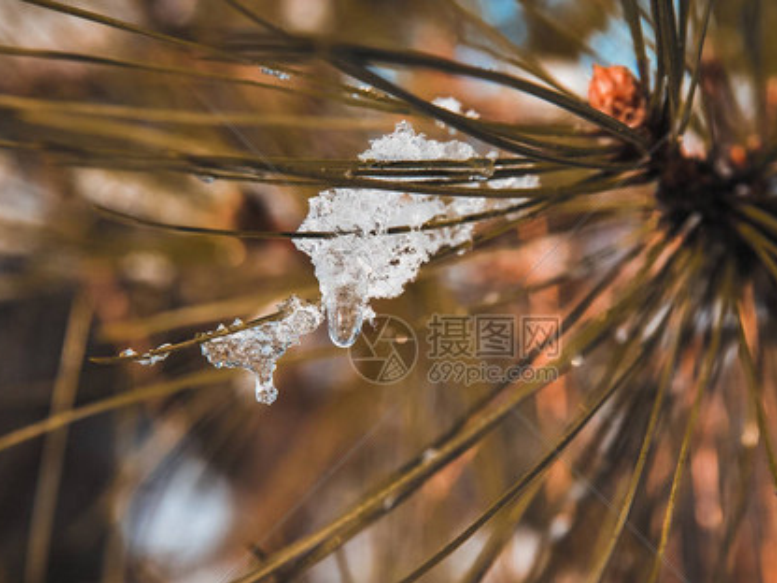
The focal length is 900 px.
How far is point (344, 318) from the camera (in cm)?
12.6
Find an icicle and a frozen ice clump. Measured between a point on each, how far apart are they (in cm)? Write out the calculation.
Icicle: at (264, 344), depth ≈ 12.4 cm
Frozen ice clump: at (372, 223), depth ≈ 12.2 cm
Difference in the image plane ≈ 2.2 cm
Depth difference = 12.4 - 12.2 = 0.2 cm
Distance = √(difference in the image plane² + depth difference²) = √(2.2² + 0.2²) = 2.2 cm
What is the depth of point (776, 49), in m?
0.180
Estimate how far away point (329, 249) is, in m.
0.121
